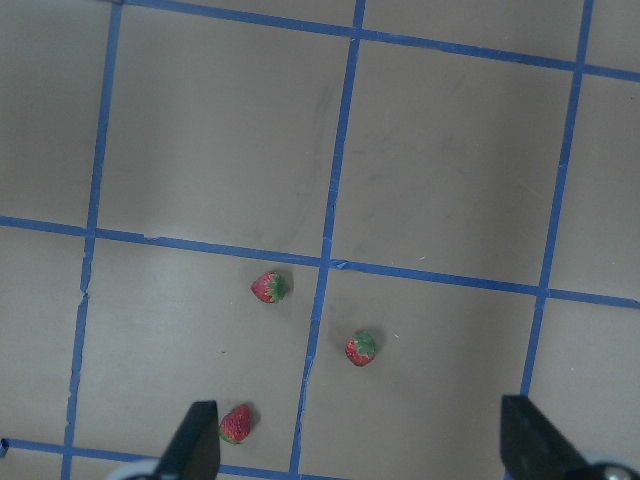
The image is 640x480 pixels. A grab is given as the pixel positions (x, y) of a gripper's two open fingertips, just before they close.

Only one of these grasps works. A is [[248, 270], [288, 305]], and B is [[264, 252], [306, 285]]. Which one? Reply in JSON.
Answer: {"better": "A", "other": "slips"}

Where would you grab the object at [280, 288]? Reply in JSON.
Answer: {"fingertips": [[245, 275], [293, 296]]}

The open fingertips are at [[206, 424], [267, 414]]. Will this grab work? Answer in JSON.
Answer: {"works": true}

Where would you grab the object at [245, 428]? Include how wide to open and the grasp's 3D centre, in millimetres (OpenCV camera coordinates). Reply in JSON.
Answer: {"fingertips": [[217, 428], [259, 418]], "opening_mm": 45, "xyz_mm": [-88, 194, 493]}

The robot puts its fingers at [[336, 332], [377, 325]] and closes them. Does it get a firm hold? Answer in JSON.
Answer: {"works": false, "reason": "slips"}

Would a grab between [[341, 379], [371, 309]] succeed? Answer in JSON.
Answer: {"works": true}

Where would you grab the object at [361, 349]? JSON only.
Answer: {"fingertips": [[336, 354], [383, 337]]}

